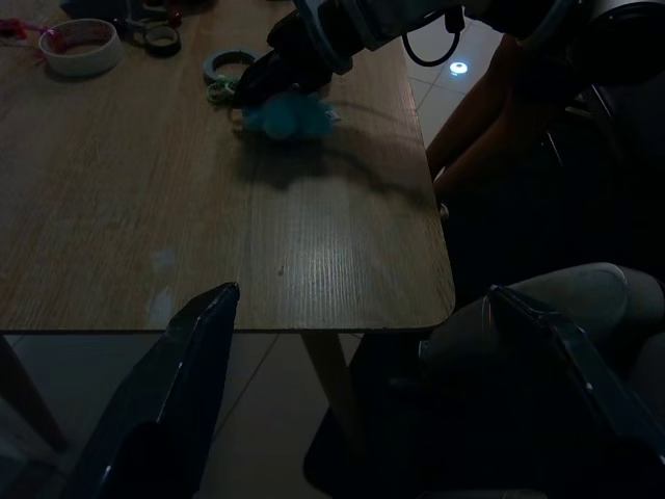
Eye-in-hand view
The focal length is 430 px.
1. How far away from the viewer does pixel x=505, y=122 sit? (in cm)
About 93.0 cm from the camera.
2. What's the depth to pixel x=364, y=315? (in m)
It's roughly 0.289 m from the lens.
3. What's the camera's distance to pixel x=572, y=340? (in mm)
Pixel x=572, y=340 sits about 79 mm away.
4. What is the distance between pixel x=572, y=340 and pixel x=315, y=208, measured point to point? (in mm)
About 278 mm apart.
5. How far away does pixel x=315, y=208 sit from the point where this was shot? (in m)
It's about 0.345 m away.
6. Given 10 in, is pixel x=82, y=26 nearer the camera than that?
no
